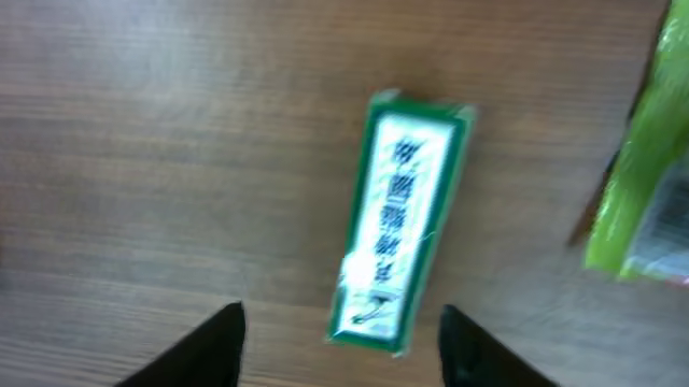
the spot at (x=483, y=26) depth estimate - 12 centimeters
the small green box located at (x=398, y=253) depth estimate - 13 centimeters
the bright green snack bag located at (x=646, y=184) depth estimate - 12 centimeters
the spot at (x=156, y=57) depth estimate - 14 centimeters
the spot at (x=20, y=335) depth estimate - 19 centimeters
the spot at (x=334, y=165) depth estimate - 14 centimeters
